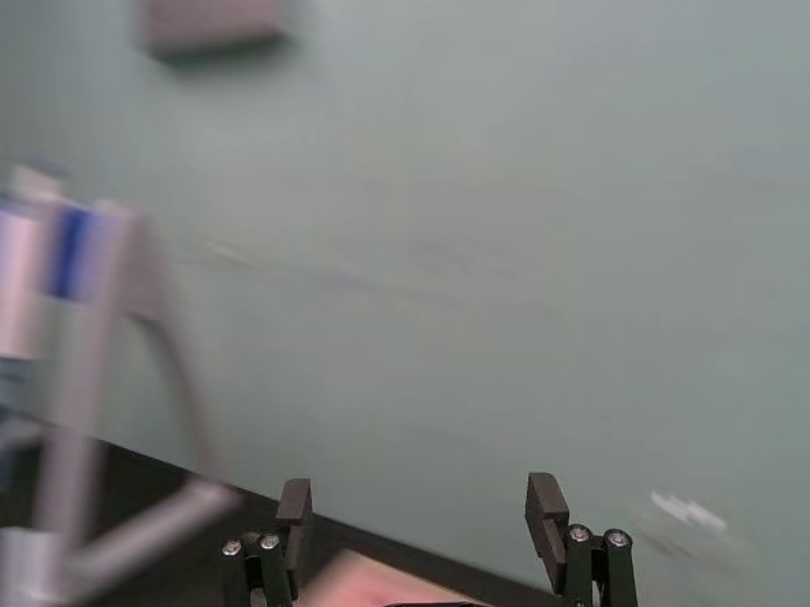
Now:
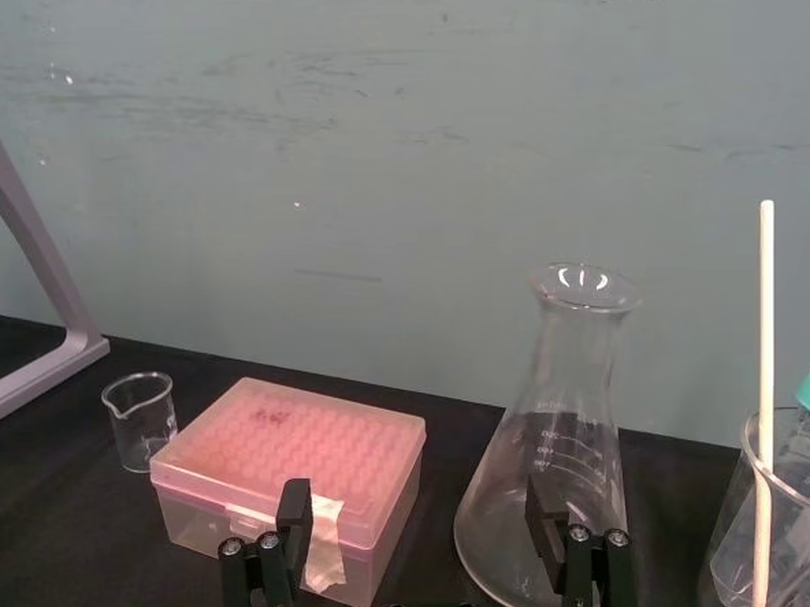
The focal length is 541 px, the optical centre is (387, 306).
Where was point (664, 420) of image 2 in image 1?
out of view
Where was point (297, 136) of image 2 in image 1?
[416, 308]
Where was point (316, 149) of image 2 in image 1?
[432, 321]
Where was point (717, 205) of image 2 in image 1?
out of view
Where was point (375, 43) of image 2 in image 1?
[492, 236]
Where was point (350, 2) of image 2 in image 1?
[472, 202]
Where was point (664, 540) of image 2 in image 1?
out of view
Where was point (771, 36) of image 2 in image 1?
out of view
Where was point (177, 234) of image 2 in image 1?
[298, 384]
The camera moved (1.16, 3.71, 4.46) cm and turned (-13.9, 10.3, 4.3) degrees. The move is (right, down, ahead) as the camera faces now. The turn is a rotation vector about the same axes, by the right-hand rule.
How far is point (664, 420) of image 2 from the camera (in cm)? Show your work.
Match in image 1: out of view, so can't triangulate
Depth: about 63.4 cm
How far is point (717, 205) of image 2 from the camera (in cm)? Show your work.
Match in image 1: out of view, so can't triangulate
Depth: about 52.7 cm
